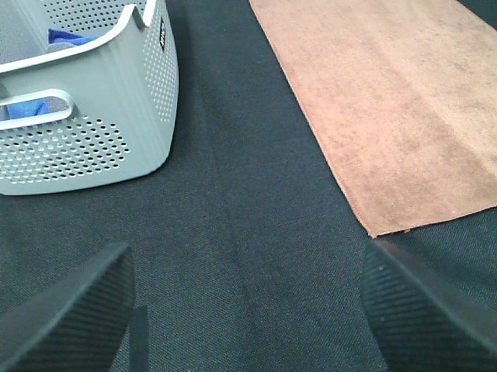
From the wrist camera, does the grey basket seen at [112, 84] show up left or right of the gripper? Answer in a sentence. To grasp the grey basket seen at [112, 84], the jaws have to slide left.
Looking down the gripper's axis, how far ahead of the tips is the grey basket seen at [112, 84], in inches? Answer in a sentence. The along-axis distance from the fingertips to the grey basket seen at [112, 84] works out to 10.6 inches.
